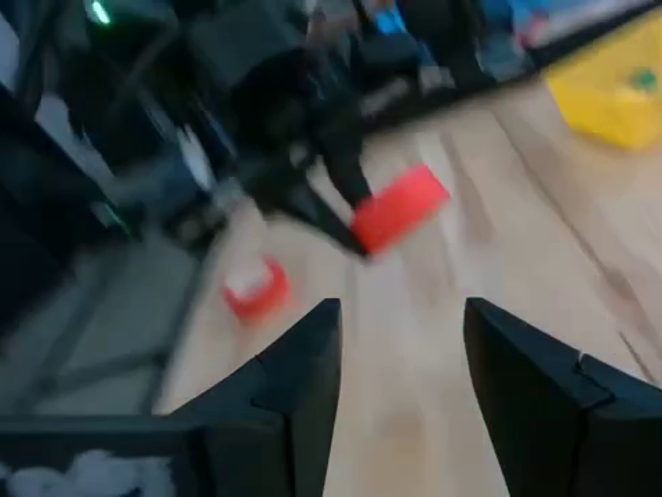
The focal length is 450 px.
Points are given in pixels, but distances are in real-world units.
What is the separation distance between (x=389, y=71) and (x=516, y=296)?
18.1cm

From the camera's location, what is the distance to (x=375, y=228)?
0.814ft

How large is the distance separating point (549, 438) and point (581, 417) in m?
0.011

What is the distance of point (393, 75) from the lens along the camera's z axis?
0.279 metres

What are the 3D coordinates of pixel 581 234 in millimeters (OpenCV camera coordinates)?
(195, -11, 335)

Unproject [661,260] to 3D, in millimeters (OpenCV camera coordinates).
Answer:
(225, 8, 286)

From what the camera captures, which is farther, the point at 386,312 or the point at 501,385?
the point at 386,312

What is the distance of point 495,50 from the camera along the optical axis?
57.0 cm

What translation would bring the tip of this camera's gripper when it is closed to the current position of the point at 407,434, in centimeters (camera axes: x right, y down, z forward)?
(2.8, 9.8, 17.1)

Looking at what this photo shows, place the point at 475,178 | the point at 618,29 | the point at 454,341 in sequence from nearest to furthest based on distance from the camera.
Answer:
1. the point at 454,341
2. the point at 475,178
3. the point at 618,29

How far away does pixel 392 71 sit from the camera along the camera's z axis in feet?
0.904

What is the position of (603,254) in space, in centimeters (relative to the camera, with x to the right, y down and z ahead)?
(19.8, 0.4, 31.1)

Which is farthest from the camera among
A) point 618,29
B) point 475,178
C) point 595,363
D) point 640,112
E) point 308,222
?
point 618,29

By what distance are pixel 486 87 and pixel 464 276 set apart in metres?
0.320

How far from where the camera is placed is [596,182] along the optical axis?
368 millimetres

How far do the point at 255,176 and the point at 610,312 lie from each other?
23.7 cm

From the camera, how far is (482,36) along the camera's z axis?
0.533 metres

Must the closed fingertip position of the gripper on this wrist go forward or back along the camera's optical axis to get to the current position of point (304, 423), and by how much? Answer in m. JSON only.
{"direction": "back", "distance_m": 0.039}

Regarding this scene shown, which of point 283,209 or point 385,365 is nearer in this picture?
point 283,209

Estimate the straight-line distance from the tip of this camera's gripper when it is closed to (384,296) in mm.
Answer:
278

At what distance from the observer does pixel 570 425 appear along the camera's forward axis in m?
0.064

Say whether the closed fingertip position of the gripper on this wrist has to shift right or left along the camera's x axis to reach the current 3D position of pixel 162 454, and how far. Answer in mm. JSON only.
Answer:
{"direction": "left", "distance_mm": 34}

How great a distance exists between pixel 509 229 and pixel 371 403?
0.187 metres

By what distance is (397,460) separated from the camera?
0.885 ft

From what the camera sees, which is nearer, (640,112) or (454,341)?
(454,341)

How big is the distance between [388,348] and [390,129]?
0.367 meters

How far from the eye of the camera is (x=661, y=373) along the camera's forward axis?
235 mm
